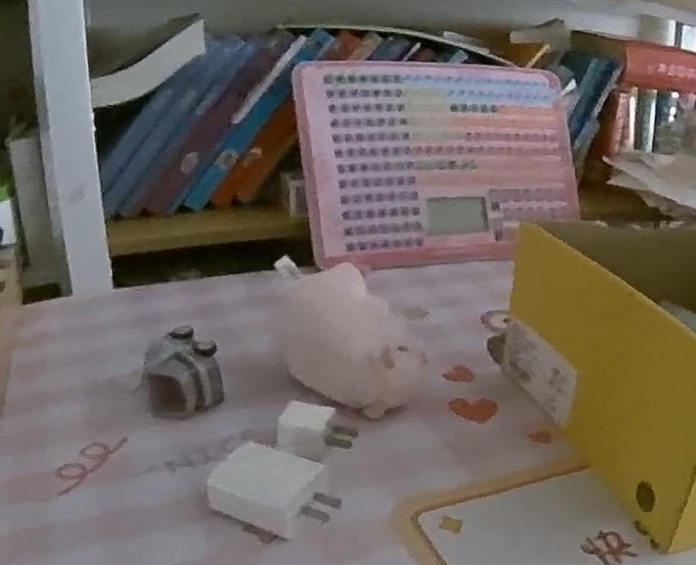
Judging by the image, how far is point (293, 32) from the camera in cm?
73.3

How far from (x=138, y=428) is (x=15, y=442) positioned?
0.08m

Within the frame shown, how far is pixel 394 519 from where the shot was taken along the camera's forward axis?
363 mm

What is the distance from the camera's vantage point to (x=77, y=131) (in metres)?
0.59

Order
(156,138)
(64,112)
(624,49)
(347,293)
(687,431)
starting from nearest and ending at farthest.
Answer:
(687,431), (347,293), (64,112), (156,138), (624,49)

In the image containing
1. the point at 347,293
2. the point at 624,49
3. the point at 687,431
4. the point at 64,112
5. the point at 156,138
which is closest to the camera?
the point at 687,431

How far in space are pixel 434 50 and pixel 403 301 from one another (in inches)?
12.33

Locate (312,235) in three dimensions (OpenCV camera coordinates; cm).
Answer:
(-3.3, -4.5, 68.8)

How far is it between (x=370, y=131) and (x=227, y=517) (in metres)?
0.46

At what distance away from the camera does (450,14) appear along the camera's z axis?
0.91 m

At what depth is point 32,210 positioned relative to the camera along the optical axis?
2.202 ft

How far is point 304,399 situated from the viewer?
0.47 m

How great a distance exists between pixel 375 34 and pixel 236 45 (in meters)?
0.15

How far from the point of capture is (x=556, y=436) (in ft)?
1.45

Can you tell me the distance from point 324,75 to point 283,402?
36.9 centimetres

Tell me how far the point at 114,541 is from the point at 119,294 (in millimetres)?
343

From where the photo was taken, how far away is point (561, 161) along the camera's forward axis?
783 millimetres

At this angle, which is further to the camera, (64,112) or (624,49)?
(624,49)

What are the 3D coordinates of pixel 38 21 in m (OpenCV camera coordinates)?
(-0.257, -0.238, 0.554)

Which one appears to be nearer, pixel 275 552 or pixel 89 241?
pixel 275 552

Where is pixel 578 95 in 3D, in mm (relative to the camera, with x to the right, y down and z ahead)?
(283, -243, 850)

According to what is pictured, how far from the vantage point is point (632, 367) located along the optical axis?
36.7 cm

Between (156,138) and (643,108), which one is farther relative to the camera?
(643,108)
